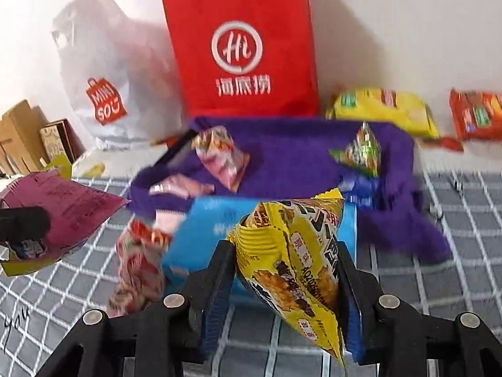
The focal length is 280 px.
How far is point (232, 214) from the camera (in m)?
0.24
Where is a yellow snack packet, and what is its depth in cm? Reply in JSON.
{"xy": [285, 244], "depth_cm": 8.7}
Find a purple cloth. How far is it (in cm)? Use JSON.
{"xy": [292, 164], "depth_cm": 38.5}
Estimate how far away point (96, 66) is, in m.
0.38
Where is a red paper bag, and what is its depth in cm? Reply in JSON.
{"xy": [242, 40], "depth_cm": 38.4}
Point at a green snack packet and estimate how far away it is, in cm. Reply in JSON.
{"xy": [362, 154], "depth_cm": 33.2}
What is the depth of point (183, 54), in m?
0.41
